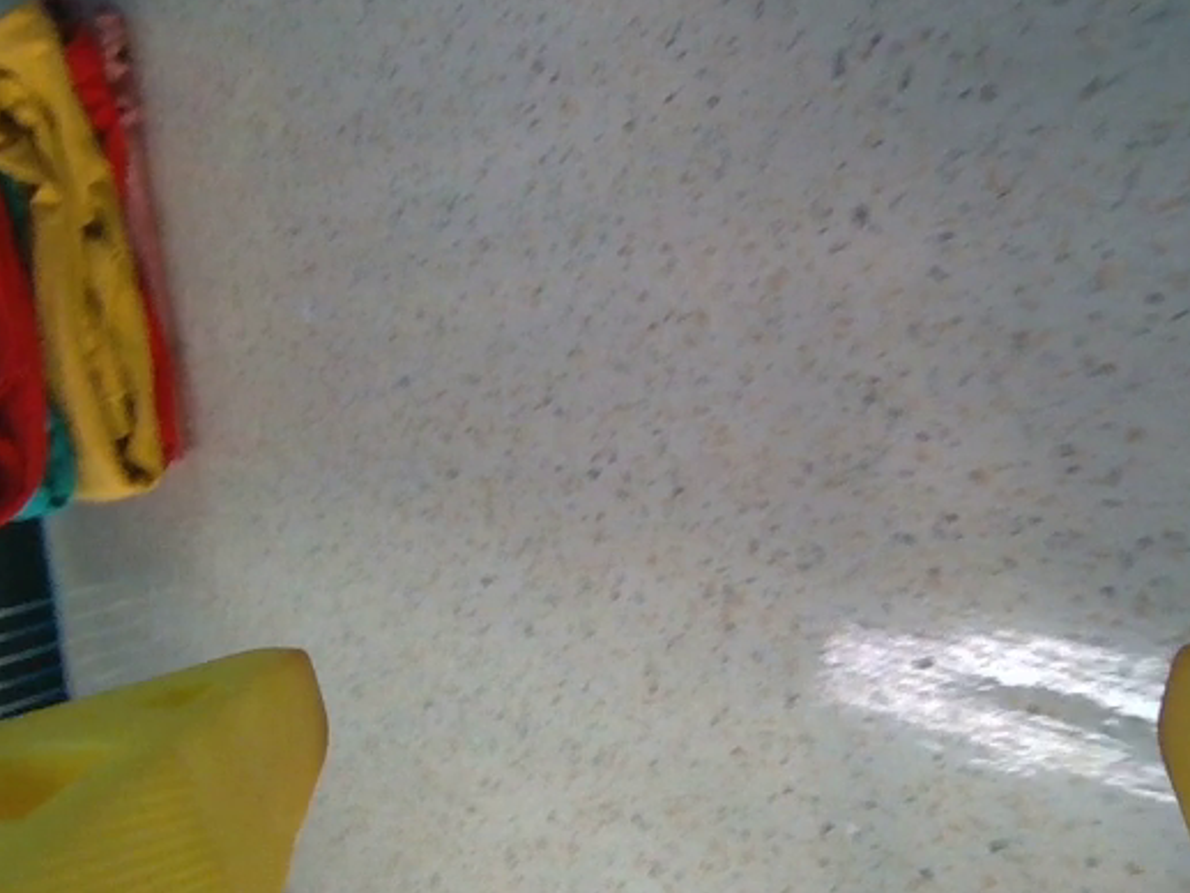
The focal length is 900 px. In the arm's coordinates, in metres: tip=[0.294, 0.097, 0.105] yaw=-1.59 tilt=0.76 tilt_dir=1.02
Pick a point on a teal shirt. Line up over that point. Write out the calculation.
Teal shirt: at (56, 475)
Spot straight below the gripper: (1066, 500)
Gap right in the image ≈ -0.440 m
Gap up in the image ≈ -0.047 m (as if seen from straight overhead; perspective puts the point's pixel above the landing spot)
Image right, in the arm's axes = (cos(yaw), sin(yaw)) = (cos(-1.59), sin(-1.59)) = (-0.019, -1.000)
Image up, in the arm's axes = (-sin(yaw), cos(yaw)) = (1.000, -0.019)
Move = gap right × image right + gap up × image up = -0.440 × (-0.019, -1.000) + (-0.047) × (1.000, -0.019) = (-0.039, 0.441) m
Goal = tip + move = (0.294, 0.097) + (-0.039, 0.441) = (0.255, 0.538) m
Distance to move = √((-0.039)² + 0.441²) = 0.443 m
Lined up already (within 0.02 m)? 0.443 ≥ 0.02, so no
